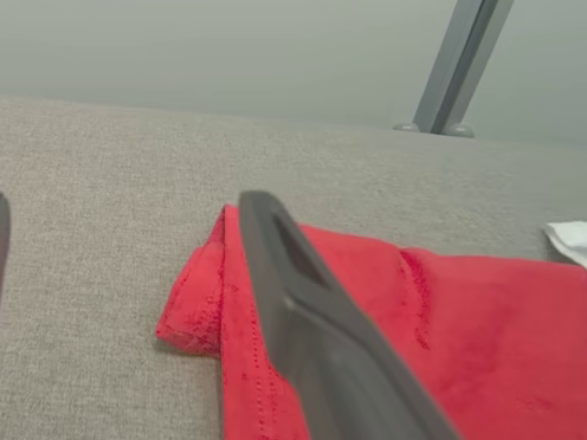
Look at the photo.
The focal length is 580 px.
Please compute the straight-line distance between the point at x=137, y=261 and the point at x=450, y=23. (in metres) 0.580 m
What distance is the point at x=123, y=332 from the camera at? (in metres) 0.237 m
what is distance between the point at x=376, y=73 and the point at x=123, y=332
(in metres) 0.589 m
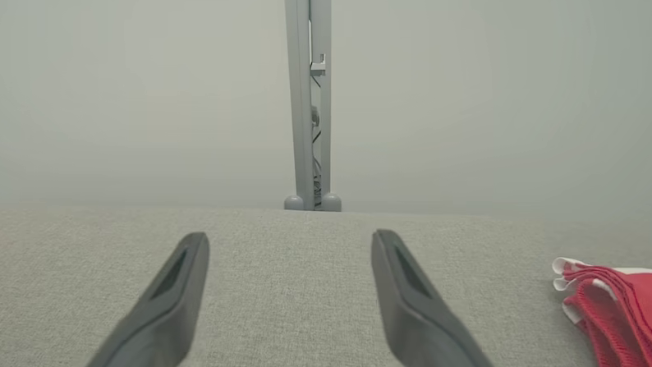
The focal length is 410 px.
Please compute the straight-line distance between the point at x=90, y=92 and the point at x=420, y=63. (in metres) 0.591 m
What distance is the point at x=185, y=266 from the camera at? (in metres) 0.087 m
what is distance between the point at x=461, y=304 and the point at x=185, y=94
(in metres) 0.588 m
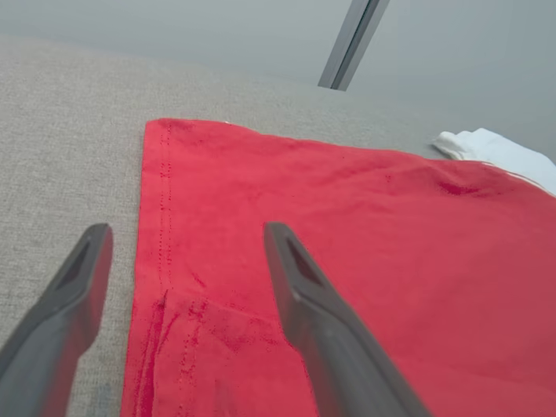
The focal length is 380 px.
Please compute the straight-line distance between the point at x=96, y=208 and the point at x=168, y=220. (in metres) 0.041 m
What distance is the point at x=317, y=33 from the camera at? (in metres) 0.719 m
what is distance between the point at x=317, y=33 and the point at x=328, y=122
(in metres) 0.424 m
